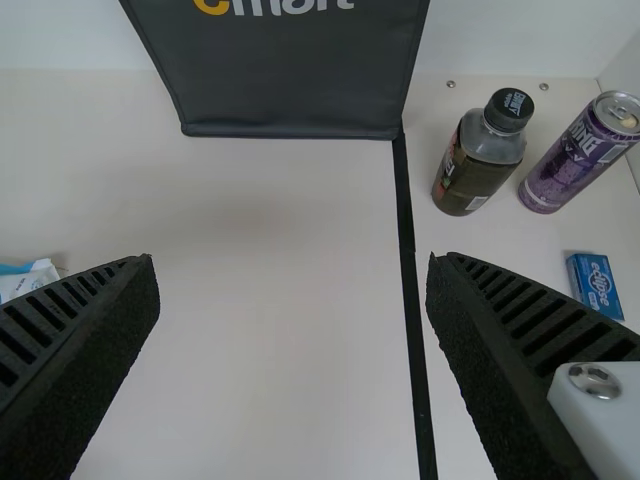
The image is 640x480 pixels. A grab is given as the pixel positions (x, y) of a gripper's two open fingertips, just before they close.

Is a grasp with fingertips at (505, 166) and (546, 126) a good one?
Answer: No

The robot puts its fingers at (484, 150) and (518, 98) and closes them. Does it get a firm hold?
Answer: Yes

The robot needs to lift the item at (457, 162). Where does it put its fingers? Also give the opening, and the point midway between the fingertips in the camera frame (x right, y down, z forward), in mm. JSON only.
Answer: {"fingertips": [[463, 97], [548, 134]], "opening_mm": 88, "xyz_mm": [181, -121, 382]}

